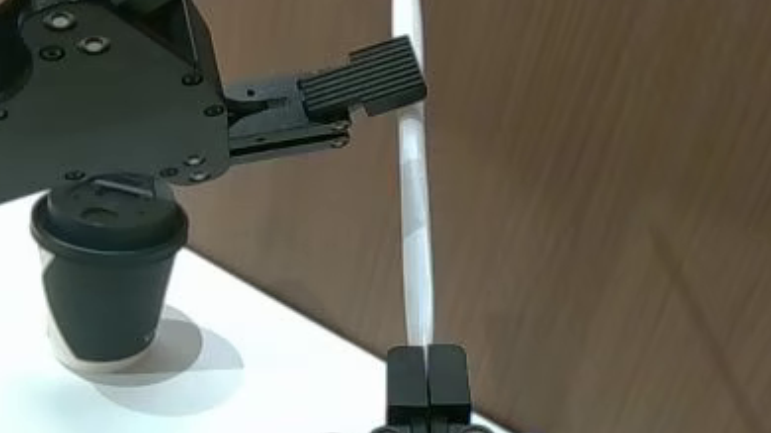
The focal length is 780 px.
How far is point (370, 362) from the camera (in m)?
0.54
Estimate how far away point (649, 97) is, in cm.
41.2
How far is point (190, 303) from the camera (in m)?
0.56
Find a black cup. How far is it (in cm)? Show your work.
Position in the image: (111, 285)
Endpoints: (44, 285), (175, 256)
Apparent size = √((175 − 44)² + (285 − 256)²) = 134 px
True size ≈ 7.5 cm
Depth = focal length × true size / apparent size = 780 × 7.5 / 134 = 43.7 cm
